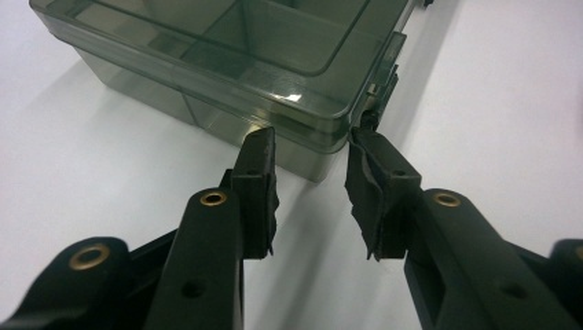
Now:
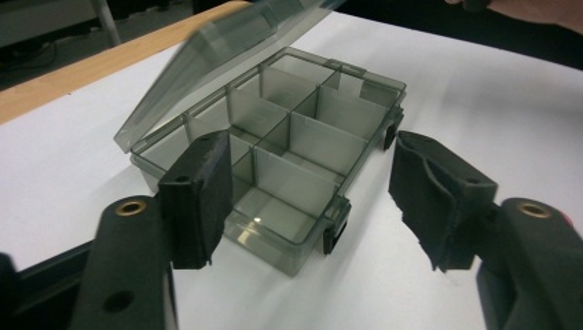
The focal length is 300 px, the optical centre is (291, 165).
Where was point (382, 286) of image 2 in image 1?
[440, 185]
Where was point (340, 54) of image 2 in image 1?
out of view
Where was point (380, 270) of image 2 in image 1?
[434, 165]
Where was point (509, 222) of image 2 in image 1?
on the gripper
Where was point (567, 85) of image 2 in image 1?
out of view
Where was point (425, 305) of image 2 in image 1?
[499, 205]
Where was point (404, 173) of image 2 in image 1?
on the gripper
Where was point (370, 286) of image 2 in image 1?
[424, 187]
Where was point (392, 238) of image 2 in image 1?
[447, 123]
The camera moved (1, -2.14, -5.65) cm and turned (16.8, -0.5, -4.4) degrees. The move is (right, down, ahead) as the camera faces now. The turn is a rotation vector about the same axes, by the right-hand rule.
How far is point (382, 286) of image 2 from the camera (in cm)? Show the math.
In image 1: (440, 185)
Lens distortion: small
With the camera's turn undone = (440, 185) rotated by (-16.8, 0.5, 4.4) degrees = (449, 291)
Parallax in x = 449 - 382 = 67 px
Pixels from centre = 449 - 291 = 158 px
Depth = (focal length · move right - pixels from centre · move ahead) / parallax = (300 · 1 - 158 · (-5.65)) / 67 = (300 - (-892.7)) / 67 = 1192.7 / 67 = 17.8 cm
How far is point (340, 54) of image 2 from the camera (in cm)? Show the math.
In image 1: out of view, so can't triangulate
Depth by eye ≈ 39.8 cm
